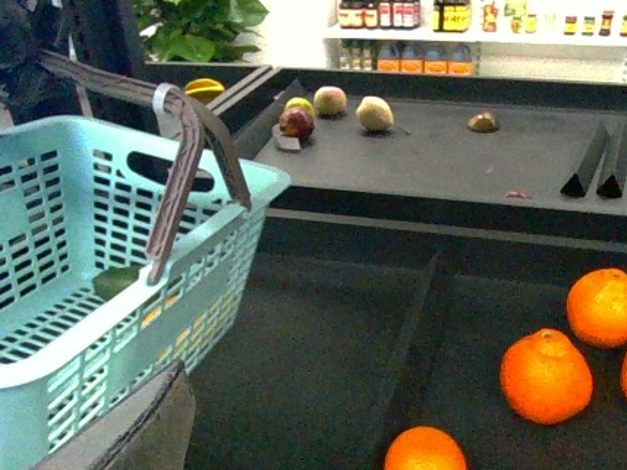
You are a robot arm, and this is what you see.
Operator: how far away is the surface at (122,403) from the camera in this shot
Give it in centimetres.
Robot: 8.5
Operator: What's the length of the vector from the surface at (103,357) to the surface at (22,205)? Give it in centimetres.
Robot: 33.3
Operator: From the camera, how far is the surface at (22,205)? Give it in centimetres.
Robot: 65.5
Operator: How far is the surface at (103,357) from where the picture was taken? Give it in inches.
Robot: 15.5
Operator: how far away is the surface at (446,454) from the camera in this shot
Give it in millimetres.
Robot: 516
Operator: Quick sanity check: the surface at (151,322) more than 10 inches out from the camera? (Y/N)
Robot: Y
